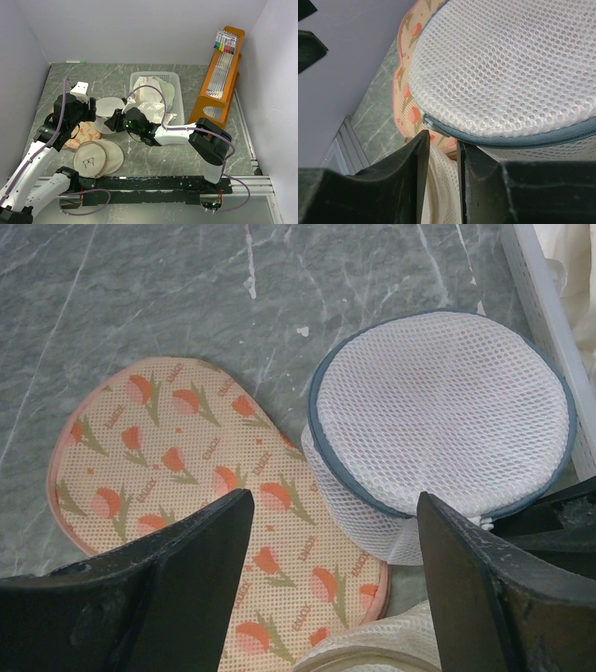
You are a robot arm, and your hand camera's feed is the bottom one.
In which lateral direction, left or right, does the bag at [441, 415] sit relative to the gripper? Answer: right
Along the tool's pointing axis, how far past the tip is the bag at [441, 415]? Answer in cm. Number only. Answer: 9.0
